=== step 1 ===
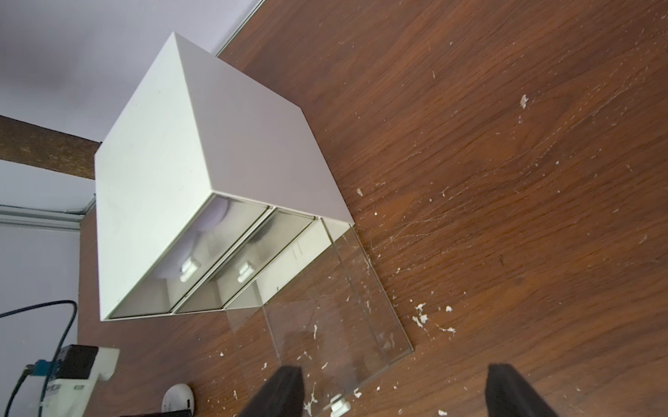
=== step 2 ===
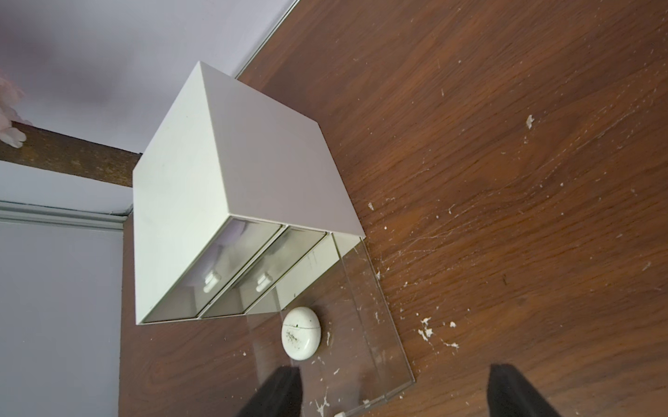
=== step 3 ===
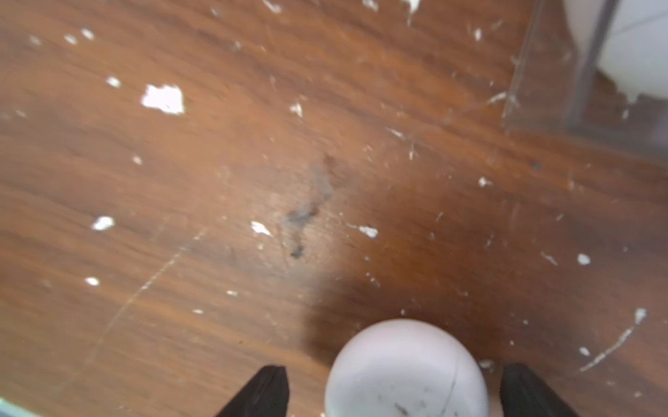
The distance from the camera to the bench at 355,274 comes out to 104 mm.
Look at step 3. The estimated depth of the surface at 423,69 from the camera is 87 mm.
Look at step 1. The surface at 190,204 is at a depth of 227 mm.
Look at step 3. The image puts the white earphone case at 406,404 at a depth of 83 mm.
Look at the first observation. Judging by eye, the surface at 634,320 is 167 mm from the camera.
